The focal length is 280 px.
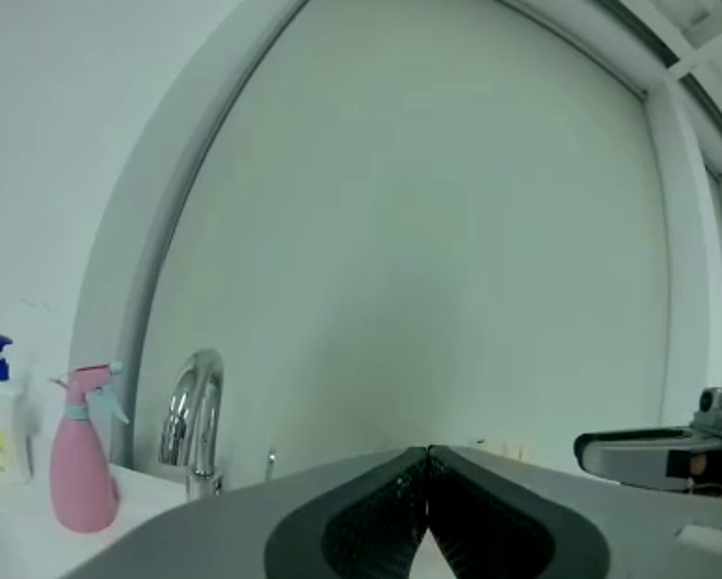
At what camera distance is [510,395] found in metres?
0.540

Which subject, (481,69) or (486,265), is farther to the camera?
(481,69)

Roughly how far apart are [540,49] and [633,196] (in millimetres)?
683

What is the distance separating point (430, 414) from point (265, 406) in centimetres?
31.6

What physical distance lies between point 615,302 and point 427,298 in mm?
610

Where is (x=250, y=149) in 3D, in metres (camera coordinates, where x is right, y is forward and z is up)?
(-0.243, 0.570, 0.292)

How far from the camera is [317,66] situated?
62.1 centimetres

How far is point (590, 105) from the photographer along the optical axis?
0.733 meters

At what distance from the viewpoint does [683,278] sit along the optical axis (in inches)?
25.03

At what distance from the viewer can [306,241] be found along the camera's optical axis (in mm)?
550

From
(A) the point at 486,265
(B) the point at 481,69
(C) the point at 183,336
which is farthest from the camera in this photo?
(B) the point at 481,69

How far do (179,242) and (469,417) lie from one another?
682 mm

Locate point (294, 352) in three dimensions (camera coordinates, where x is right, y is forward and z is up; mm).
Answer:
(-123, 517, -114)

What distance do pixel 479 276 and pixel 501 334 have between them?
140 mm

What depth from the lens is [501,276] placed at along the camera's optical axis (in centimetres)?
57.8

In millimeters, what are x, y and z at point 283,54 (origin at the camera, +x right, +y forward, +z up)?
(-227, 621, 596)

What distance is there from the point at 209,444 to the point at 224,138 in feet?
1.907

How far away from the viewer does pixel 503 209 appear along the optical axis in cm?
60.5

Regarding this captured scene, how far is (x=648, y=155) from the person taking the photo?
0.757m

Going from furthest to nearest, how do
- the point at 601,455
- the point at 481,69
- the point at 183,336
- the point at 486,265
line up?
the point at 481,69, the point at 486,265, the point at 183,336, the point at 601,455

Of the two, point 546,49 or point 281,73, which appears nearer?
point 281,73

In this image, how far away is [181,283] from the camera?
0.518m

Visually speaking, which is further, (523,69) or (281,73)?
(523,69)
